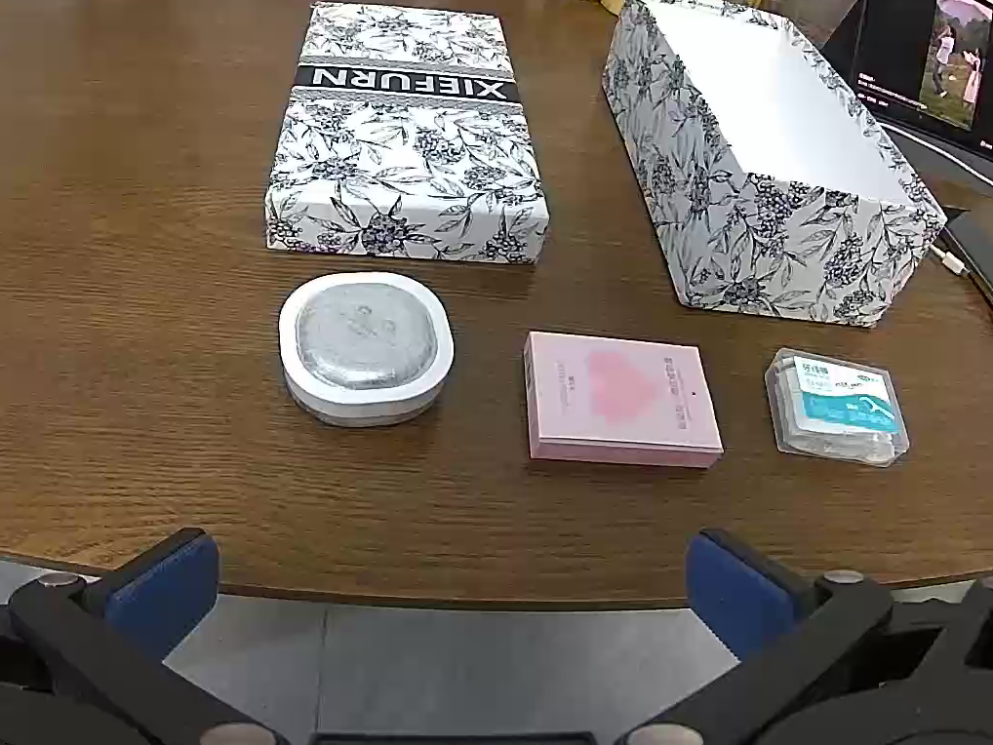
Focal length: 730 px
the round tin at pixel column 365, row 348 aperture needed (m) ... 0.08
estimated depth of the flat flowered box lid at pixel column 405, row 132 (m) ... 0.43
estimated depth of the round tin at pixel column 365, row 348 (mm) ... 322
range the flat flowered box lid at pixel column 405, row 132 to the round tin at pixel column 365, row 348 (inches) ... 7
